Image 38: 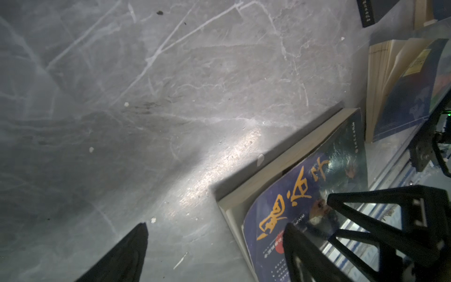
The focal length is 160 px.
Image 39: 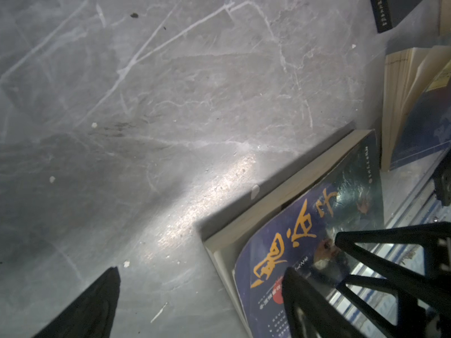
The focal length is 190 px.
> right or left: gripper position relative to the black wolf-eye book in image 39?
left
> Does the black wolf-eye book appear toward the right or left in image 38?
right
